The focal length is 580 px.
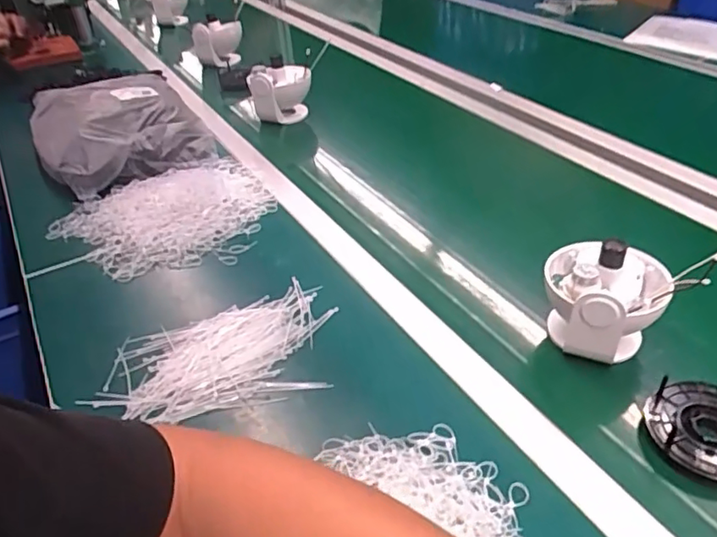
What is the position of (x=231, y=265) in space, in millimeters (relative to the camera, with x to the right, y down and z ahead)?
(-161, -3, 739)

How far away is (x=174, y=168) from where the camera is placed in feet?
2.981

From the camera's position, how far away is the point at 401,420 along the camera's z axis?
526 millimetres

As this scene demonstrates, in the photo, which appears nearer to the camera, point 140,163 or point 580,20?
point 140,163

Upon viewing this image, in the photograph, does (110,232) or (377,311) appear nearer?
(377,311)

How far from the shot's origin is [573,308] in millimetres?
540

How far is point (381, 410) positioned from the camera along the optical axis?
538mm

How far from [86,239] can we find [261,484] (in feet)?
1.928

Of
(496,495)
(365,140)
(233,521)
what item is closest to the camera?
(233,521)

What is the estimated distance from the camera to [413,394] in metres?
0.545

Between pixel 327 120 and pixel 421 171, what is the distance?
0.221 meters

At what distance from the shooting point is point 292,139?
109.9 centimetres

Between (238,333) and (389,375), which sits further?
(238,333)

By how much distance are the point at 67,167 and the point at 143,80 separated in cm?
27.9

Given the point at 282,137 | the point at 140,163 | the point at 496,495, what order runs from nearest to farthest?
1. the point at 496,495
2. the point at 140,163
3. the point at 282,137

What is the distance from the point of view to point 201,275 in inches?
28.40

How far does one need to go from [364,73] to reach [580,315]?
2.517 ft

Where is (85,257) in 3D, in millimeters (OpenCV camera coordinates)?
(-349, -14, 751)

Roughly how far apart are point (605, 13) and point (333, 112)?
101.5cm

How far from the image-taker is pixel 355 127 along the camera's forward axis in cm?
119.0

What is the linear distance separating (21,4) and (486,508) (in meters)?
1.300

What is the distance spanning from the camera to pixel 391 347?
0.587m

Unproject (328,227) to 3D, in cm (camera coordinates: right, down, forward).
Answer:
(-4.2, -5.9, 82.2)
